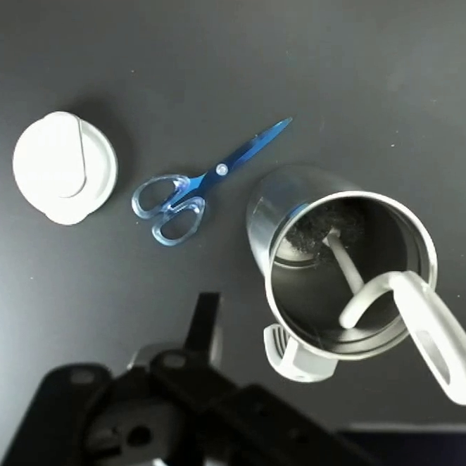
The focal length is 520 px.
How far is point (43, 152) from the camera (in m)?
0.44
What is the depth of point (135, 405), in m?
0.11
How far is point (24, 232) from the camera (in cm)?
47.1
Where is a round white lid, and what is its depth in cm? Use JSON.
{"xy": [64, 157], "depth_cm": 44.5}
